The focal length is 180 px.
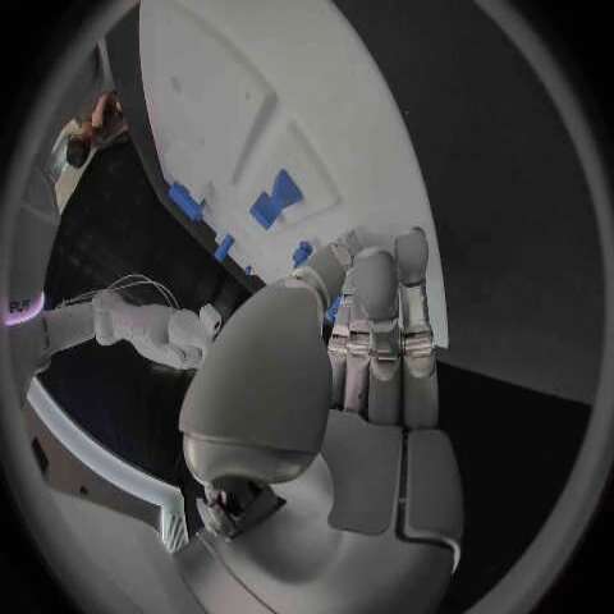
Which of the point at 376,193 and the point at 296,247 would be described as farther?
the point at 296,247

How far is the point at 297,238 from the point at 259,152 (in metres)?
0.08

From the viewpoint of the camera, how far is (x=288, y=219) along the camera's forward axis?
0.15 meters

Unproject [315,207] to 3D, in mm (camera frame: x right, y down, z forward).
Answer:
(4, -57, 118)

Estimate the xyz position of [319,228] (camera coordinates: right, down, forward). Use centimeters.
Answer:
(0.8, -5.6, 14.8)

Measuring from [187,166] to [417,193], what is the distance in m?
0.25

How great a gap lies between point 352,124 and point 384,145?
1.8 centimetres

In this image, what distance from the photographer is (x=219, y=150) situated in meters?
0.12

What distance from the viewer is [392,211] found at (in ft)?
0.31

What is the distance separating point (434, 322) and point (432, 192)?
4.50 inches

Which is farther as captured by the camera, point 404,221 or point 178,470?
point 178,470

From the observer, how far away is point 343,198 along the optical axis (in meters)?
0.11

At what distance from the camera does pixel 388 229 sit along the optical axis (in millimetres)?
106

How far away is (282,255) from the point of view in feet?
0.77

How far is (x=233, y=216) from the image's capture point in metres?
0.23

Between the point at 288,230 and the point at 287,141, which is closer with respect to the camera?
the point at 287,141

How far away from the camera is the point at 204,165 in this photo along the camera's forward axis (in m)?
0.15

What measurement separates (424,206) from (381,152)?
1.30 inches

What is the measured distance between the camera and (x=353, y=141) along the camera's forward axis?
2.90 inches

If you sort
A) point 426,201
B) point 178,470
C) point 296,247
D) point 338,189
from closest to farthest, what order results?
point 426,201, point 338,189, point 296,247, point 178,470

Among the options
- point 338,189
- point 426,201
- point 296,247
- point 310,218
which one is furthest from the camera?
point 296,247

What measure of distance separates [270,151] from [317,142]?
0.04 metres

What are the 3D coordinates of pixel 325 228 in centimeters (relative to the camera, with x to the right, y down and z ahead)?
(1.3, -5.5, 14.3)
